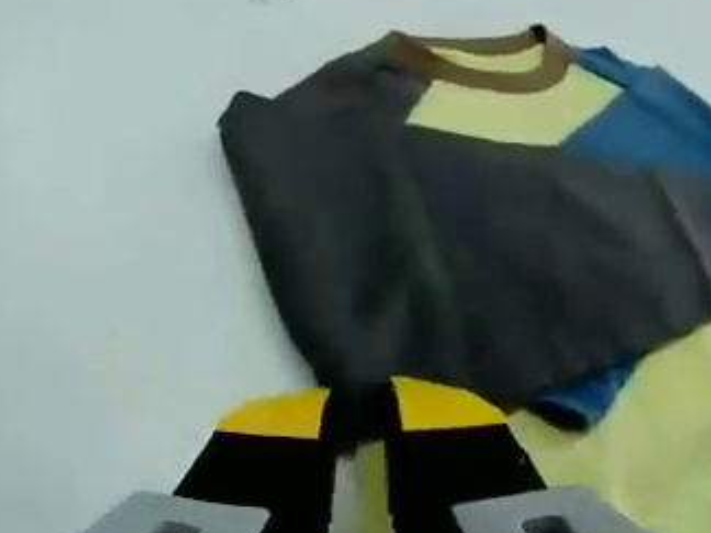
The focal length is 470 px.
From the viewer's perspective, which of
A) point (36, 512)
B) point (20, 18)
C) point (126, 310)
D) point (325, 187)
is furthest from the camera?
point (20, 18)

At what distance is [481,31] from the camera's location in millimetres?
291

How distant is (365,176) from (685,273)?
15.1cm

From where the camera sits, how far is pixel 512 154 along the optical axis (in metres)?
0.204

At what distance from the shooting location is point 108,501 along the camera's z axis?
4.21 inches

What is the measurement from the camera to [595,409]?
134 millimetres

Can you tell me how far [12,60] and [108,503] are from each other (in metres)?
0.269

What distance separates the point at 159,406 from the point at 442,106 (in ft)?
0.604

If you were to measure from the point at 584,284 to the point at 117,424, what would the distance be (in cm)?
16.8

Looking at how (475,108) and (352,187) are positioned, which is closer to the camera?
(352,187)

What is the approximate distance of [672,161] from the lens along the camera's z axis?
0.220 m

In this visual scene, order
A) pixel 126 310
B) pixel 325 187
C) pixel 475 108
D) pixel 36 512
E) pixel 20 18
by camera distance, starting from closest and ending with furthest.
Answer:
pixel 36 512 < pixel 126 310 < pixel 325 187 < pixel 475 108 < pixel 20 18

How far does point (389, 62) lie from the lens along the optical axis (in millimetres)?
237

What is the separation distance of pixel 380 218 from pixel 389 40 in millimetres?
143

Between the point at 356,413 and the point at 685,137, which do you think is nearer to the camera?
the point at 356,413

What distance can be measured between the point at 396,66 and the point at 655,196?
0.155m

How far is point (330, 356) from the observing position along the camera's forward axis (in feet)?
0.448

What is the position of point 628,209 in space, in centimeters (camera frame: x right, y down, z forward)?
(12.8, -2.2, 19.1)

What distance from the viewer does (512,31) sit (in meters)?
0.301

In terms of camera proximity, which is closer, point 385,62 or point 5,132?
point 5,132

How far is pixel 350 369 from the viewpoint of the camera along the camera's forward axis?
13.4 centimetres

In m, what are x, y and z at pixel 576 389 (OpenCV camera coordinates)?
(0.071, 0.043, 0.138)

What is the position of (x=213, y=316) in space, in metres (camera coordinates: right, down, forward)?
(-0.046, 0.017, 0.147)
